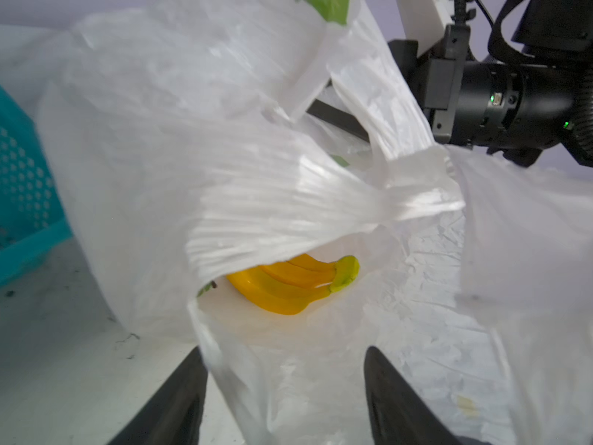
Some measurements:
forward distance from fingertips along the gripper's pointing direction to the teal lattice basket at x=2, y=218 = 0.158 m
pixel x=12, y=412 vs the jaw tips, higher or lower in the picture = lower
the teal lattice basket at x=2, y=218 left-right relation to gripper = left
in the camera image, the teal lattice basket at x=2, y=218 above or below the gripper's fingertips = above
